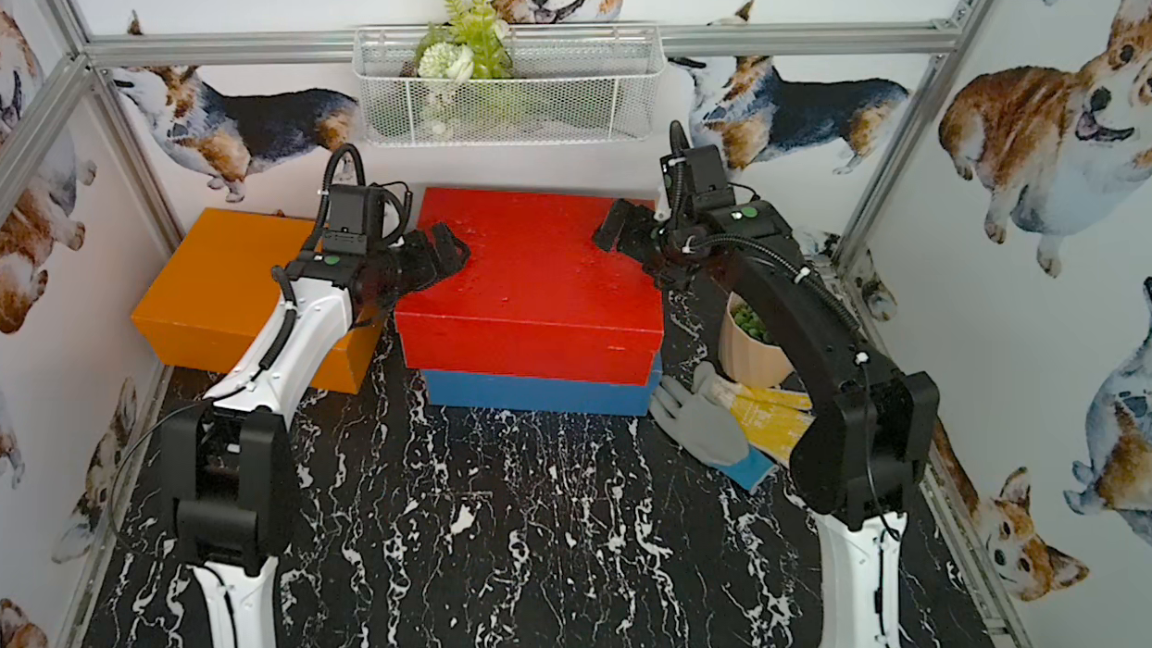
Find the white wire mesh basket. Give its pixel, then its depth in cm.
(595, 82), 85.7 cm
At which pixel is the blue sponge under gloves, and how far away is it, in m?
(754, 467), 0.974 m
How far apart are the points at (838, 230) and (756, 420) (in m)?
0.439
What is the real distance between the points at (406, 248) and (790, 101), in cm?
63.6
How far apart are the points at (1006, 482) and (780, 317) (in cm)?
55.1
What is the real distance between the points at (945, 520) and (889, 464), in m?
0.486
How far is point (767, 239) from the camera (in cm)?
67.1
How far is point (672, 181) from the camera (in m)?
0.758
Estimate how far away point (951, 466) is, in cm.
102.7
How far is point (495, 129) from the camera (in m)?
0.915
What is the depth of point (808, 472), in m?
0.599
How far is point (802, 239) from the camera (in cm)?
124.7
